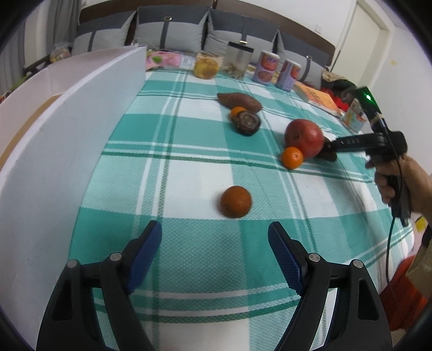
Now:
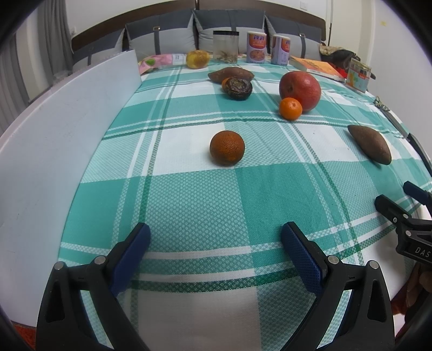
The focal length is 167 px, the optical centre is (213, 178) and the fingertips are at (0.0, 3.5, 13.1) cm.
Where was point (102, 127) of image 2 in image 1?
[103, 138]
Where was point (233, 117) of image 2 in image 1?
[240, 159]
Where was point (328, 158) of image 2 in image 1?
[315, 214]
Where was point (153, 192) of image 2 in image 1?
[166, 237]
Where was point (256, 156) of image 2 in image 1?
[257, 210]
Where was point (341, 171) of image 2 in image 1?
[322, 228]
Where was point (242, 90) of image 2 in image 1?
[251, 127]
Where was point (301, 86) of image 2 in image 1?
[308, 139]
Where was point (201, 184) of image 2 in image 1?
[210, 234]
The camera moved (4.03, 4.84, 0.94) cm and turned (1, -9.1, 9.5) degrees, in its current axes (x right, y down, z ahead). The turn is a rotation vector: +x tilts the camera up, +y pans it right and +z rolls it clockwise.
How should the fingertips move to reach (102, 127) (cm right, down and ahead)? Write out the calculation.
In image 1: (103, 138)
Lens distortion: too large to triangulate
Depth ~ 19.5 cm
Right of the camera ~ -16.3 cm
Down from the camera ~ -7.5 cm
From the fingertips = (right, down, depth) - fingertips = (-16.3, -7.5, 19.5) - (0.0, 3.5, 13.1) = (-16.3, -11.0, 6.4) cm
Is that point where the fingertips would close? no
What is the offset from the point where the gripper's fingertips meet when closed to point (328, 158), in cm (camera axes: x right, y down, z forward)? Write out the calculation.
In image 1: (315, 214)
Lens distortion: too large to triangulate
Depth ~ 15.6 cm
Right of the camera ~ 13.0 cm
Down from the camera ~ -2.3 cm
From the fingertips = (right, down, depth) - fingertips = (13.0, -2.3, 15.6) - (0.0, 3.5, 13.1) = (13.0, -5.8, 2.5) cm
Is that point where the fingertips would close? no
